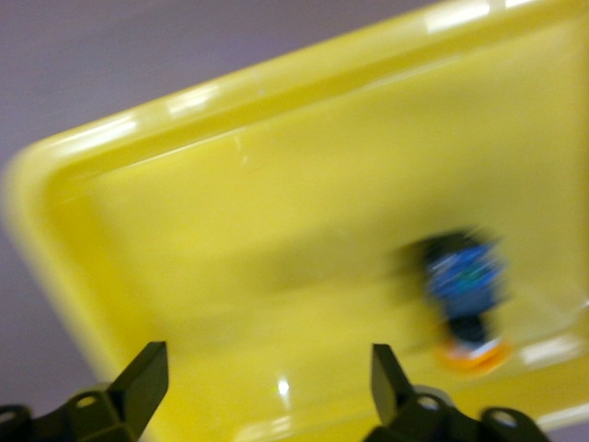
- the orange-capped button near 465,295 observed depth (centimetres): 19.3
- more distant of the point at 491,302 / the point at 509,331: point at 509,331
- the point at 125,131 depth from viewpoint (centimetres): 16.7
- the point at 369,201 distance to camera (centimetres): 20.3
- closer one (the point at 114,42, the point at 485,169): point at 114,42
- the point at 115,95 range from camera (centimetres): 18.1
- the orange-capped button near 465,295 to the point at 485,169 dist (centimetres): 7.1
